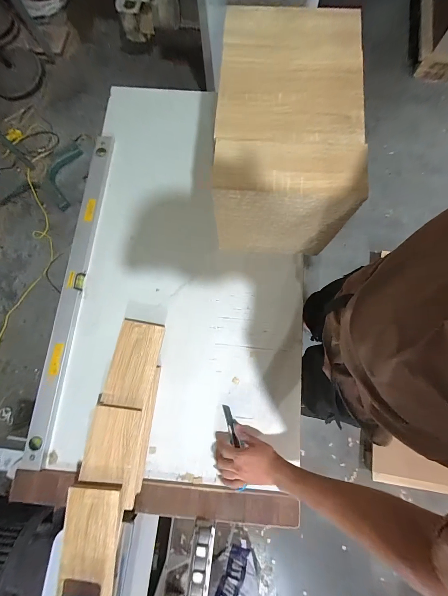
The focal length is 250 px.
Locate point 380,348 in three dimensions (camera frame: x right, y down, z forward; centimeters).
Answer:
(23.8, 7.7, 37.7)

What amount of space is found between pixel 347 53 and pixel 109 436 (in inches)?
39.86

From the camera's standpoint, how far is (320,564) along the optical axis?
135.2 centimetres

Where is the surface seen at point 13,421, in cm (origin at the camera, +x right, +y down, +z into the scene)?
(-116.3, 68.5, 141.9)

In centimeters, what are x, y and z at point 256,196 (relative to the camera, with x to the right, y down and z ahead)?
(6.5, -20.1, 50.0)

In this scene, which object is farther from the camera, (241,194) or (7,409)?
(7,409)

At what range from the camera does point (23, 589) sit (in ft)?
1.930

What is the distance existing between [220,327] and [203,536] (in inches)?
19.21

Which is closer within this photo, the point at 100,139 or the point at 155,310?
the point at 155,310

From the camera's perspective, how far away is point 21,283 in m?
1.675

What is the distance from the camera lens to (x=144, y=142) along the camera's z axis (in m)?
1.082

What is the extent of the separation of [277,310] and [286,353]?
12.8 cm

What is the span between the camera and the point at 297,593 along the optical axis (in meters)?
1.298

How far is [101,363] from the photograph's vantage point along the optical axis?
752 millimetres

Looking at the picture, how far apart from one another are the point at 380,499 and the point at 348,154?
0.619m

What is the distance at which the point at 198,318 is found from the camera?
0.732 meters

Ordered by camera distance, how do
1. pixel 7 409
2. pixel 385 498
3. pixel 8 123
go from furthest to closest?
pixel 8 123 > pixel 7 409 > pixel 385 498

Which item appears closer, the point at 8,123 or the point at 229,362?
the point at 229,362

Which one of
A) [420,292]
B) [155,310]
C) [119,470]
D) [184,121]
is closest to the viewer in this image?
[420,292]

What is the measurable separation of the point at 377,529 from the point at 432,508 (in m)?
1.342

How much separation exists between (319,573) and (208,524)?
1.326 meters

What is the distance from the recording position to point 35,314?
1581 mm

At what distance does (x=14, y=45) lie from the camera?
155.9 cm
